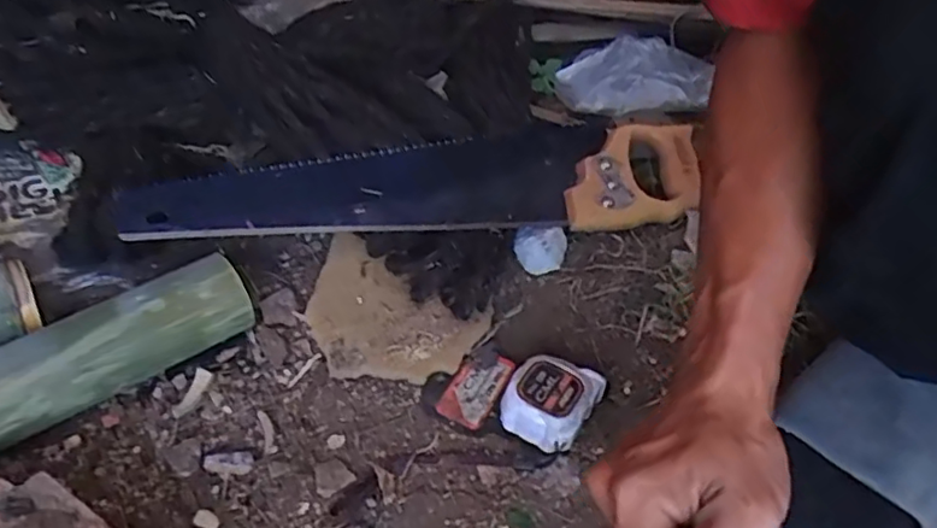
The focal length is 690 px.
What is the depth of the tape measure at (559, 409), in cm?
48.8
